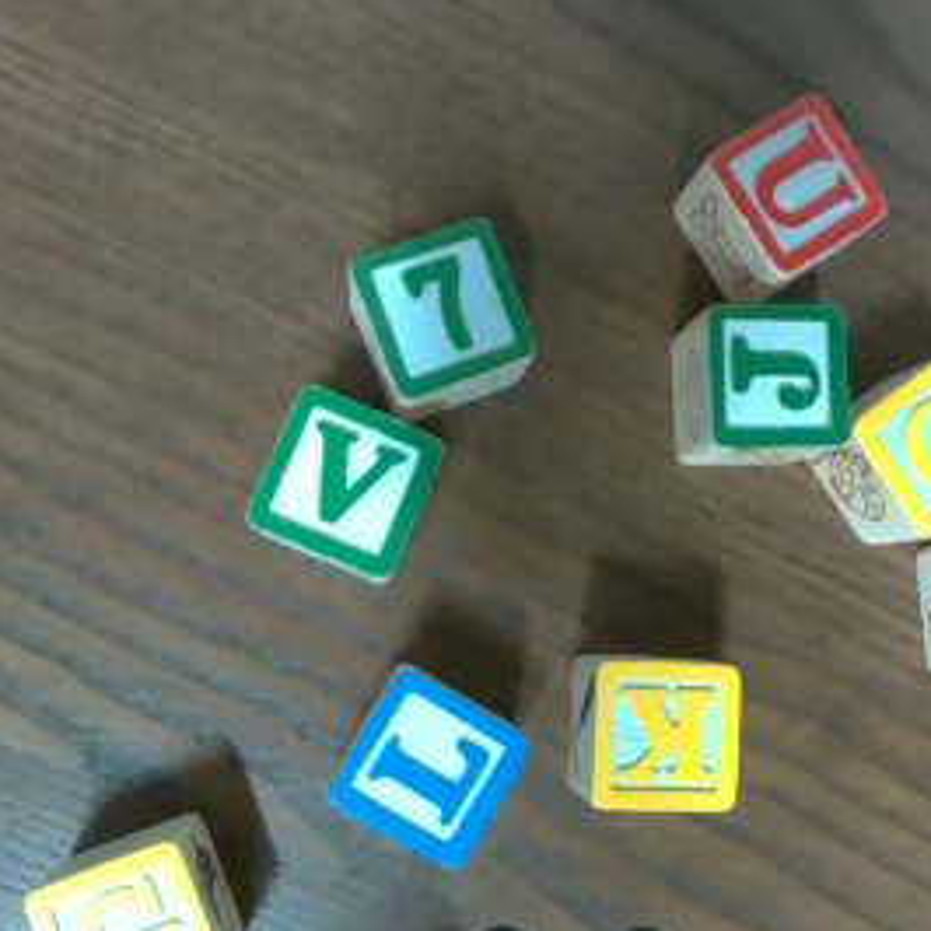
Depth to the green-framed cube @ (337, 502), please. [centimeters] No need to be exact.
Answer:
22
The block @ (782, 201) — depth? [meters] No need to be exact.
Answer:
0.24
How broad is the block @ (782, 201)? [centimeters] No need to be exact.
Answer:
4
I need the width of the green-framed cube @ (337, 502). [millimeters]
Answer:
29
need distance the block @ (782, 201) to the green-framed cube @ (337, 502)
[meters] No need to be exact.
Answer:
0.11
